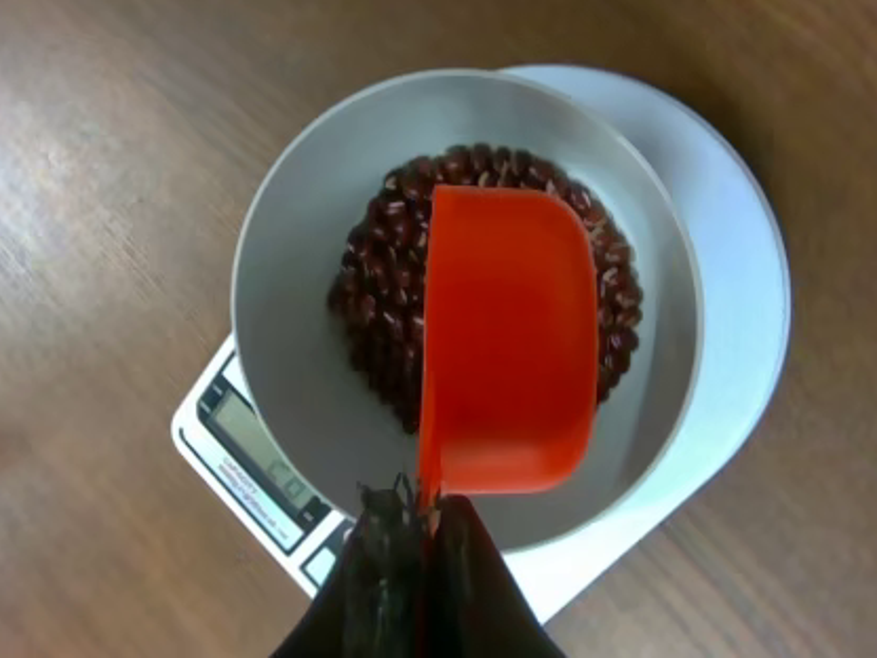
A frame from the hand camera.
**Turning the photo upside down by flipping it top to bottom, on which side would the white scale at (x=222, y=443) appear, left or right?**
left

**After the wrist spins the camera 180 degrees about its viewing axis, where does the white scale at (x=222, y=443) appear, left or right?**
right

